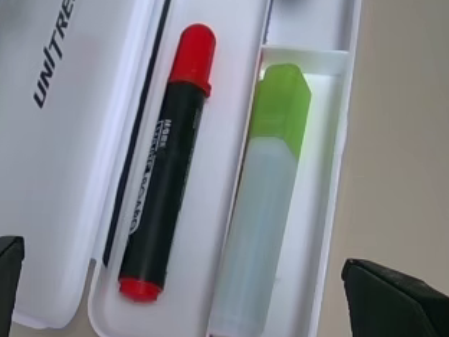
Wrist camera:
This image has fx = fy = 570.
1. Which has fewer pixel columns between it and the image's right edge: the lime-green highlighter @ <246, 281> or the marker @ <143, 271>?
the lime-green highlighter
2. With x set to the lime-green highlighter @ <246, 281>'s center column, would img[:, :x] contain the marker @ <143, 271>'s center?
yes
